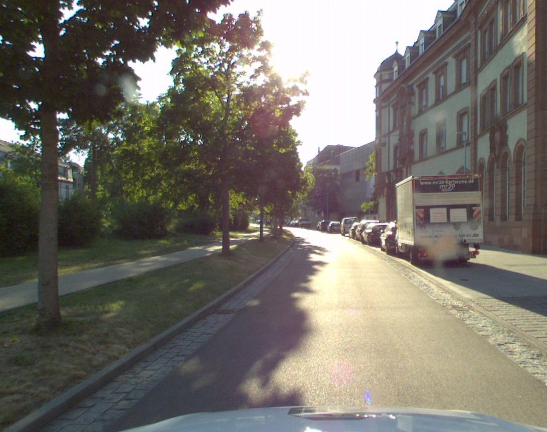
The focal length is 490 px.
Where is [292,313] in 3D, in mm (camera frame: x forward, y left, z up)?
(8624, -374, -1695)

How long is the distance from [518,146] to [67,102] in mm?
21991

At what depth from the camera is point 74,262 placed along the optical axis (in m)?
16.3

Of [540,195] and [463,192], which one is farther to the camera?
[540,195]

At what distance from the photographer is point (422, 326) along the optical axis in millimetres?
7114

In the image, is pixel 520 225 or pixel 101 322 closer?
pixel 101 322

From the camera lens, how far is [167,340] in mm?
6761

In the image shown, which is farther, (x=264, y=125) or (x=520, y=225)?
(x=520, y=225)

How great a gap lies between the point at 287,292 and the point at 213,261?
20.2 feet

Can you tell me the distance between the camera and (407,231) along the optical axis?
1737 cm

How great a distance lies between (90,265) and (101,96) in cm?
1126

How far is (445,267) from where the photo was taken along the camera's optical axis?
15.7m

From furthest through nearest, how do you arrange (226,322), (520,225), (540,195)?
(520,225)
(540,195)
(226,322)

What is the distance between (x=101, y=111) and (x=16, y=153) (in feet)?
246

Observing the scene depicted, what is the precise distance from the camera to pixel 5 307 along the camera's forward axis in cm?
848

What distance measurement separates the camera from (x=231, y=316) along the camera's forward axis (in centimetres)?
867

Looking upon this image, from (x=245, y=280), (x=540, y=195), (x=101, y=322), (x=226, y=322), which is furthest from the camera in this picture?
(x=540, y=195)

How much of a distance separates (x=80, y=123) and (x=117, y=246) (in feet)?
59.9

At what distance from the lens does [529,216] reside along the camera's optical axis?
66.8 ft

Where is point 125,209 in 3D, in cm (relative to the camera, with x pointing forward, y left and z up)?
(2885, 827, 36)

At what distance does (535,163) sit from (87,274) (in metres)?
17.7

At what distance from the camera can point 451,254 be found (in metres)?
16.0

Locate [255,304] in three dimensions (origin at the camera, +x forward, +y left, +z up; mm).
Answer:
(9671, 309, -1712)
